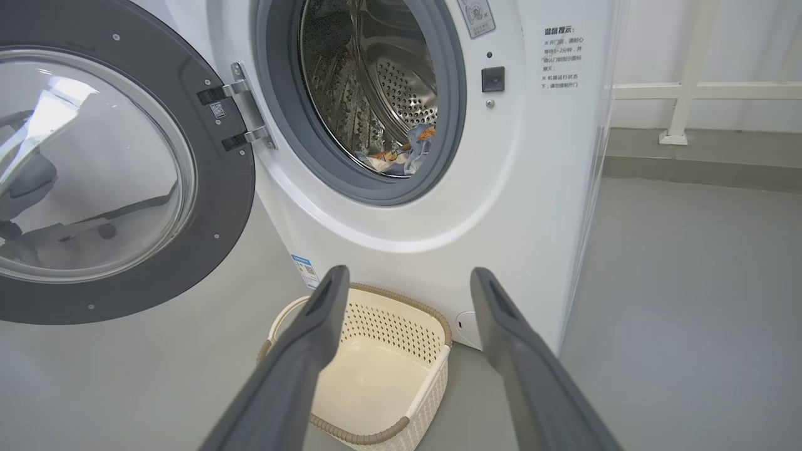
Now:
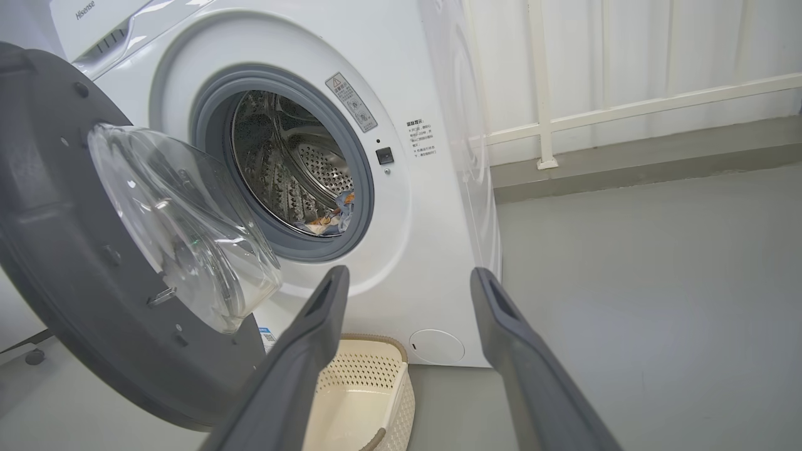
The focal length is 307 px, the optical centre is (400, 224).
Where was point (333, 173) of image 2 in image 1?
[411, 100]
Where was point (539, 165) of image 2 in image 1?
[662, 138]
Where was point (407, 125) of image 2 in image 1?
[545, 34]
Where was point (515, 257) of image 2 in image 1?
[602, 245]
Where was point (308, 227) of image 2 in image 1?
[370, 160]
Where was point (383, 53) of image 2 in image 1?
out of view
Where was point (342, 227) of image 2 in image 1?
[409, 168]
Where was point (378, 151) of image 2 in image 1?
[485, 72]
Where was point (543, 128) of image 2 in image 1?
[684, 91]
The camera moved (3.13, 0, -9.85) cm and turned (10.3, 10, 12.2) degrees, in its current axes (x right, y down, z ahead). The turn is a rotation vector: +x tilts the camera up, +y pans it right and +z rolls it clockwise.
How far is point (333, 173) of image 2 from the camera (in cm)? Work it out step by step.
In image 1: (411, 100)
Lens distortion: small
Corrected for the turn = (411, 100) rotated by (-10.3, -10, -12.2) degrees = (338, 165)
Parallax in y = 165 - 173 = -8 px, too small to triangulate
Depth by eye ≈ 78.7 cm
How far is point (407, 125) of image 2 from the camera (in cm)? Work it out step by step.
In image 1: (545, 34)
Lens distortion: small
Corrected for the turn = (545, 34) rotated by (-10.3, -10, -12.2) degrees = (443, 94)
Parallax in x = 443 - 407 = 36 px
Pixels from centre = 443 - 400 = 43 px
Depth = (focal length · move right - pixels from centre · move ahead) / parallax = (307 · 3.13 - 43 · (-9.85)) / 36 = (960.91 - (-423.55)) / 36 = 1384.46 / 36 = 38.5 cm
